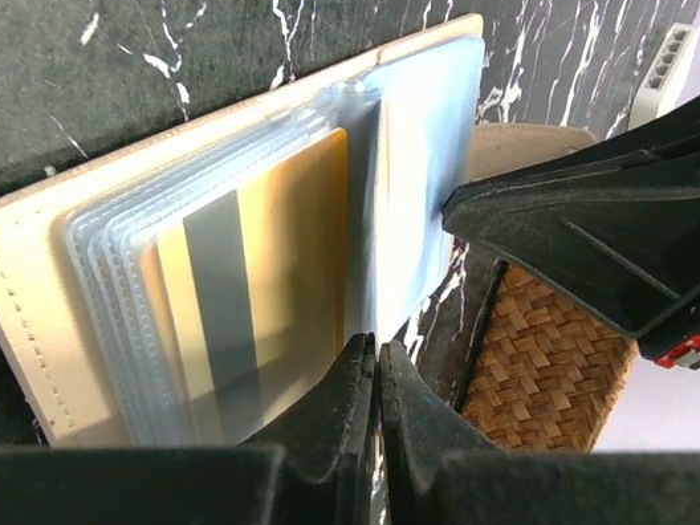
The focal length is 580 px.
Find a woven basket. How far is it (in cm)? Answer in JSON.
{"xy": [557, 359], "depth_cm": 31.6}
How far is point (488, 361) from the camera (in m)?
0.339
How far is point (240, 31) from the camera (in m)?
0.105
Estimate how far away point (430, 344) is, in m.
0.264
